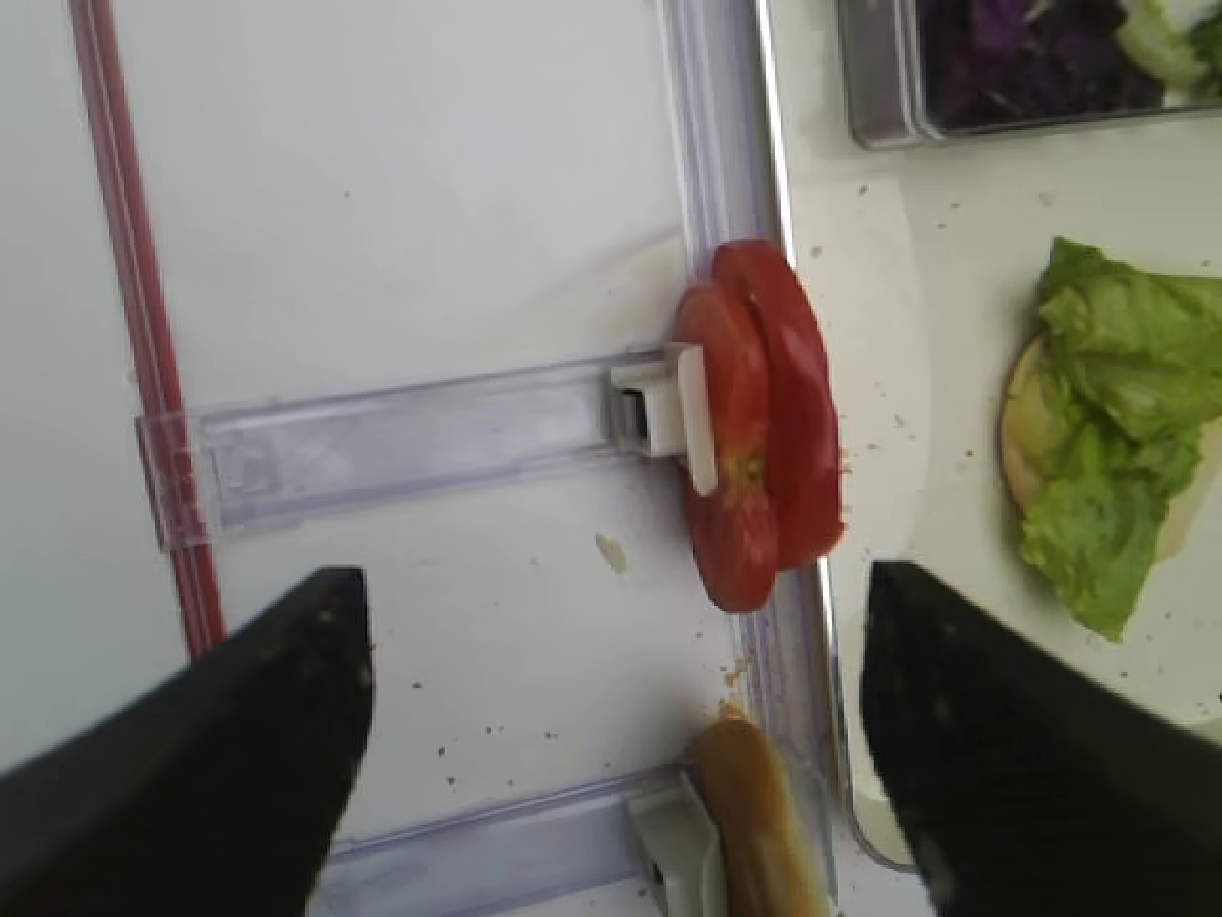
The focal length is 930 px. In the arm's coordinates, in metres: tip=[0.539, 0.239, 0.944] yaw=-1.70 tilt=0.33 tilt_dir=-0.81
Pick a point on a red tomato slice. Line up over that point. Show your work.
Red tomato slice: at (753, 268)
Going straight down, the gripper lands at: (492, 441)
Error right in the picture ~ 0.065 m
Error up in the picture ~ 0.051 m
Picture right, in the arm's axes = (cos(yaw), sin(yaw)) = (cos(-1.70), sin(-1.70)) = (-0.129, -0.992)
Picture up, in the arm's axes = (-sin(yaw), cos(yaw)) = (0.992, -0.129)
Move = error right * picture right + error up * picture up = 0.065 * (-0.129, -0.992) + 0.051 * (0.992, -0.129) = (0.042, -0.071) m
Target = tip + move = (0.539, 0.239) + (0.042, -0.071) = (0.581, 0.168) m
Distance to move = sqrt(0.042**2 + (-0.071)**2) = 0.082 m
Lined up before the move (within 0.02 m)? 0.082 >= 0.02, so no
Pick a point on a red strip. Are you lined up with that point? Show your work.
Red strip: at (155, 362)
Going straight down, the gripper lands at: (492, 441)
Error right in the picture ~ -0.094 m
Error up in the picture ~ 0.026 m
Picture right, in the arm's axes = (cos(yaw), sin(yaw)) = (cos(-1.70), sin(-1.70)) = (-0.129, -0.992)
Picture up, in the arm's axes = (-sin(yaw), cos(yaw)) = (0.992, -0.129)
Move = error right * picture right + error up * picture up = -0.094 * (-0.129, -0.992) + 0.026 * (0.992, -0.129) = (0.038, 0.090) m
Target = tip + move = (0.539, 0.239) + (0.038, 0.090) = (0.577, 0.329) m
Distance to move = sqrt(0.038**2 + 0.090**2) = 0.098 m
Lined up (within 0.02 m)? 0.098 >= 0.02, so no
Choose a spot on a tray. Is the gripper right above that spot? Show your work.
Tray: at (919, 247)
Going straight down, the gripper lands at: (492, 441)
Error right in the picture ~ 0.140 m
Error up in the picture ~ 0.060 m
Picture right, in the arm's axes = (cos(yaw), sin(yaw)) = (cos(-1.70), sin(-1.70)) = (-0.129, -0.992)
Picture up, in the arm's axes = (-sin(yaw), cos(yaw)) = (0.992, -0.129)
Move = error right * picture right + error up * picture up = 0.140 * (-0.129, -0.992) + 0.060 * (0.992, -0.129) = (0.041, -0.147) m
Target = tip + move = (0.539, 0.239) + (0.041, -0.147) = (0.580, 0.092) m
Distance to move = sqrt(0.041**2 + (-0.147)**2) = 0.153 m
Lined up (within 0.02 m)? 0.153 >= 0.02, so no
